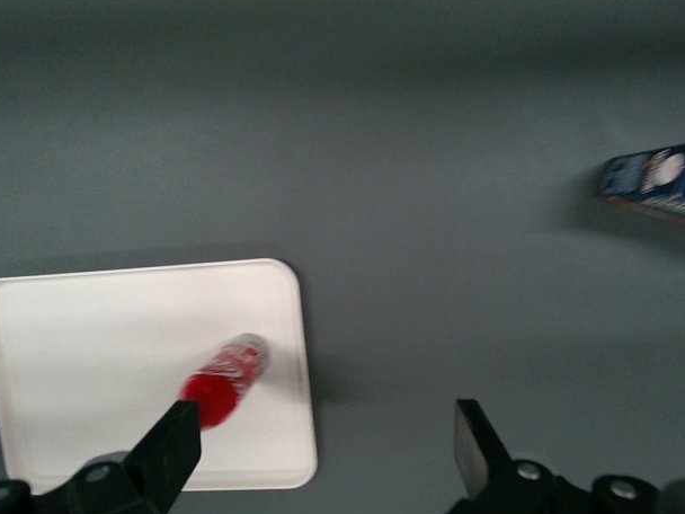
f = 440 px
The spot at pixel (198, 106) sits 453 mm from the camera.
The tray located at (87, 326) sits 493 mm from the camera.
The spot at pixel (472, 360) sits 463 mm from the camera.
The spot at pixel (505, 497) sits 85 mm from the camera.
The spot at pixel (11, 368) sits 508 mm from the camera.
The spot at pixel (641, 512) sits 79 mm from the camera.
